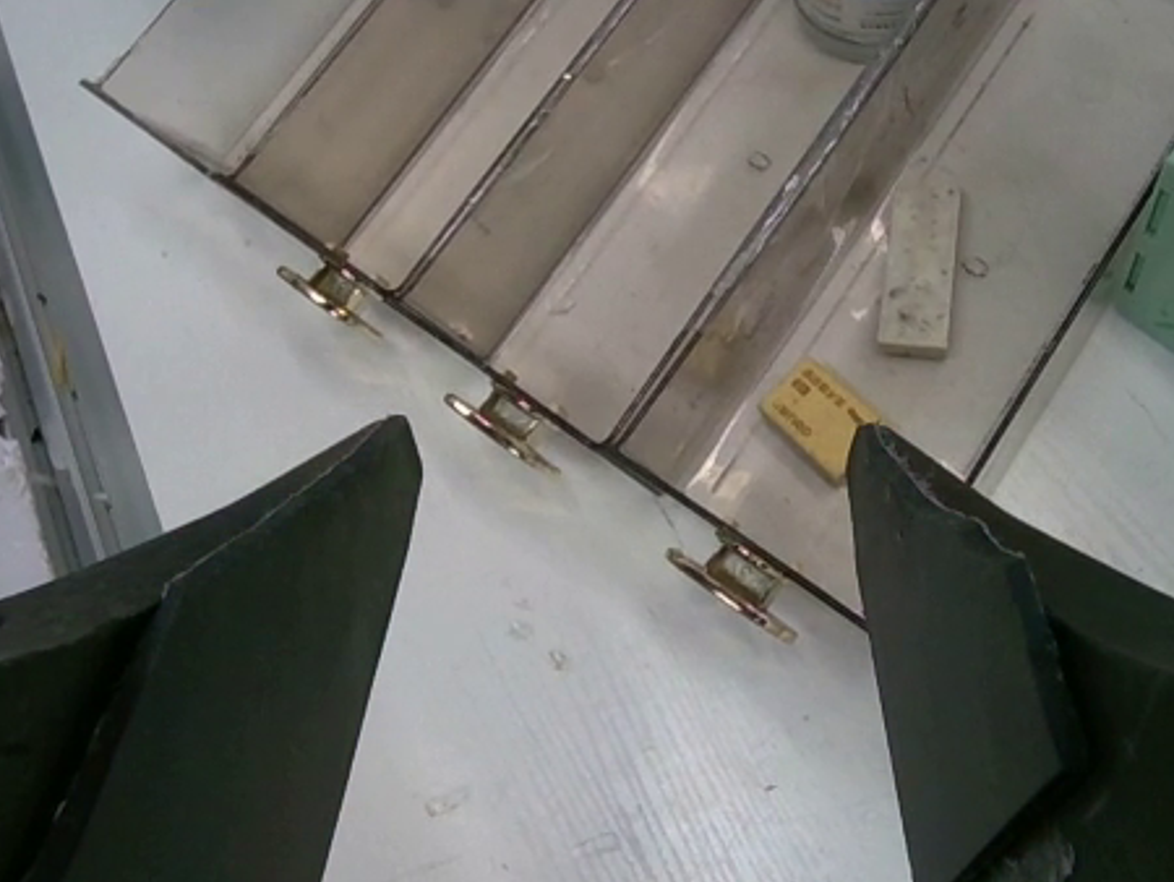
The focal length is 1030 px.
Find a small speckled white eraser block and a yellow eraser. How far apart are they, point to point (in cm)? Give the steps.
Small speckled white eraser block: pixel (914, 319), depth ≈ 29.8 cm
Yellow eraser: pixel (815, 410), depth ≈ 29.5 cm
Gap in the image plane ≈ 3.9 cm
Depth gap = 29.8 - 29.5 = 0.3 cm
Straight-line distance = √(gap in the image plane² + depth gap²) = √(3.9² + 0.3²) = 3.9 cm
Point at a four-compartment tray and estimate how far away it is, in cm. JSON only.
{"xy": [572, 131], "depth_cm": 31.6}
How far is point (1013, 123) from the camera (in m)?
0.33
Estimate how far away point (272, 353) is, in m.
0.37
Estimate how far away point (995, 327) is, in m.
0.30
